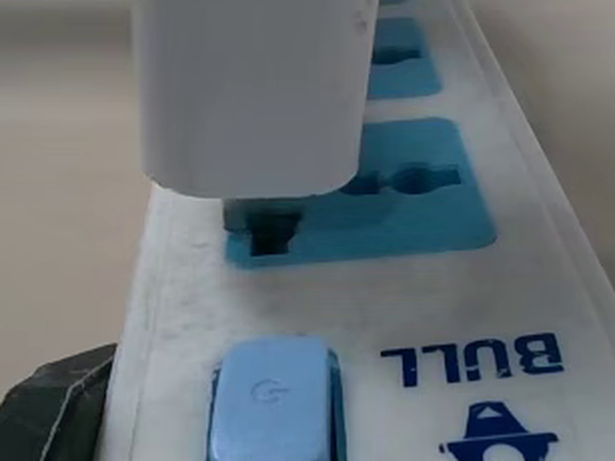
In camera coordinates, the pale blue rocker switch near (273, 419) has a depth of 0.07 m.
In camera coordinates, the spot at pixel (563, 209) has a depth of 0.10 m.
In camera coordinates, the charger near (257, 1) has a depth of 0.07 m.
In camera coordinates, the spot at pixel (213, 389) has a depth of 0.08 m.
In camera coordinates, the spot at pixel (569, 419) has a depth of 0.07 m.
